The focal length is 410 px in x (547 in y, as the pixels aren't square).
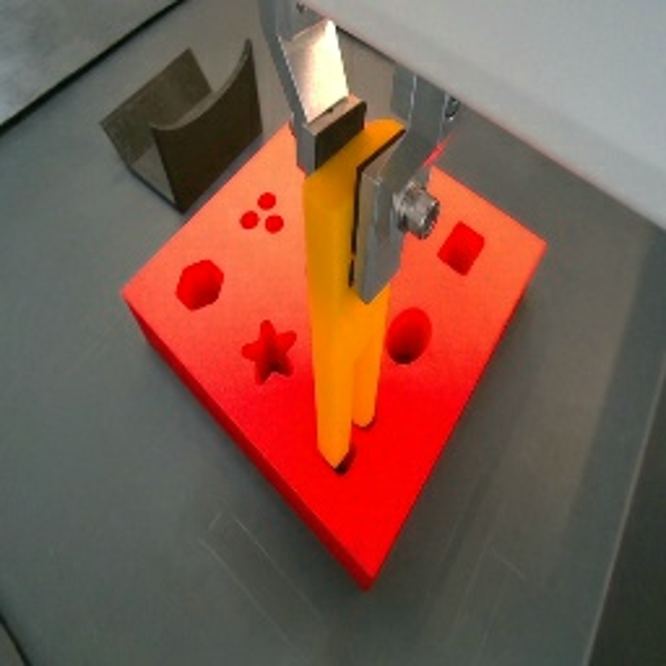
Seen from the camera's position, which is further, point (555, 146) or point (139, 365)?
point (139, 365)

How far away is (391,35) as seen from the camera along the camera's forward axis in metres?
0.077

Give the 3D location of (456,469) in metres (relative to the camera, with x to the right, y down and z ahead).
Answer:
(0.093, 0.071, 0.289)

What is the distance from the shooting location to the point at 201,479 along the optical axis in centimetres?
28.8

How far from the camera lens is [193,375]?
267mm

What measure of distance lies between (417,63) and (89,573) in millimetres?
298

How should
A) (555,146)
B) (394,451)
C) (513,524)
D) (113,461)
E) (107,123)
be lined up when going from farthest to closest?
(107,123) > (113,461) > (513,524) > (394,451) > (555,146)

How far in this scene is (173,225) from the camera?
1.265 feet

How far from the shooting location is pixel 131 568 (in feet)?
0.869

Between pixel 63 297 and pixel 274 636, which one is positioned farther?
pixel 63 297

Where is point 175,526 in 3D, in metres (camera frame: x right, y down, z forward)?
(-0.102, 0.097, 0.275)

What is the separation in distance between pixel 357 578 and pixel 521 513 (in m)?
0.119

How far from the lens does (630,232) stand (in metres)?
0.375

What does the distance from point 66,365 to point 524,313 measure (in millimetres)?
377

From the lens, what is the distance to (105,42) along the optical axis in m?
0.494

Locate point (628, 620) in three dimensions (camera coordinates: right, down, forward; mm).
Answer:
(177, 125, 237)

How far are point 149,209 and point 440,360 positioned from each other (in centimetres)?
29.6

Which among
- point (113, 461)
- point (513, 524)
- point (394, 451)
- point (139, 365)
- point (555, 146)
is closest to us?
point (555, 146)

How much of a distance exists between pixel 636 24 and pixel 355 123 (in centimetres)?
8.1

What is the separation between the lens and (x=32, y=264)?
368 millimetres

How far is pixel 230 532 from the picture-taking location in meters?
0.273

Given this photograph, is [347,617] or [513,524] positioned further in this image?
[513,524]

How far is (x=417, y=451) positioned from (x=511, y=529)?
8.8cm
